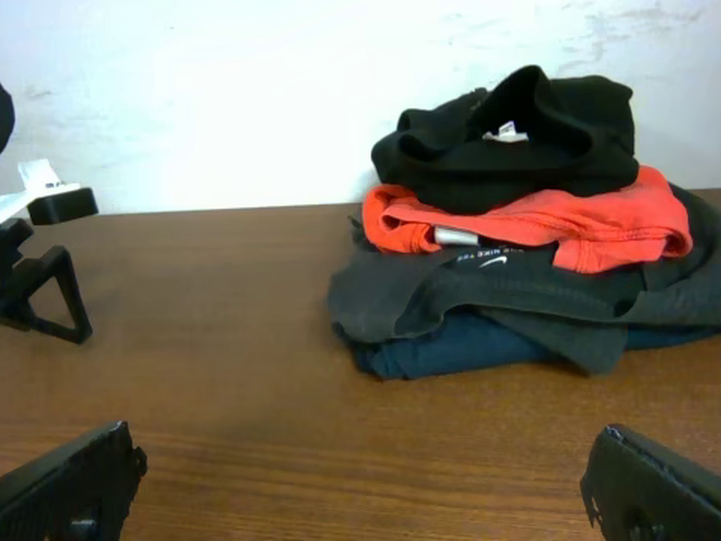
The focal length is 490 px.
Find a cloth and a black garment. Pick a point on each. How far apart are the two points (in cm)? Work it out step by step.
Cloth: at (618, 227), depth ~ 31.2 cm
Black garment: at (467, 173), depth ~ 34.0 cm
Offset in the image plane ~ 9.9 cm
Depth offset = 34.0 - 31.2 = 2.8 cm
Total distance = sqrt(offset in the image plane**2 + depth offset**2) = sqrt(9.9**2 + 2.8**2) = 10.3 cm
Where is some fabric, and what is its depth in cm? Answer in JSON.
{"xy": [472, 344], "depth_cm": 33.3}
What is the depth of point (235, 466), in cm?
30.2
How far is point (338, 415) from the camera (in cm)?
32.8
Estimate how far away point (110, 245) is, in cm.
61.1
